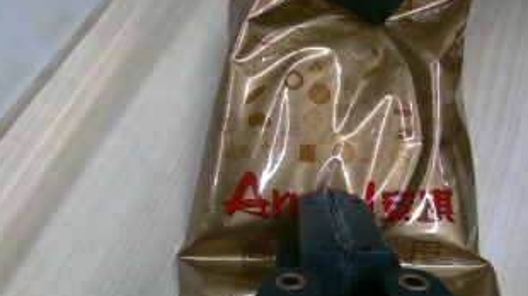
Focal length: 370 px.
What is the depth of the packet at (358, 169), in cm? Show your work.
Actual size ~ 6.9 cm
Edge pixels: (201, 169), (472, 169)
Apparent size = 472 - 201 = 271 px
Distance = focal length * actual size / apparent size = 370 * 6.9 / 271 = 9.4 cm
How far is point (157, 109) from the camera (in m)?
0.13
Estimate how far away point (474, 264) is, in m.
0.09
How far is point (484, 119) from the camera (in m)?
0.14
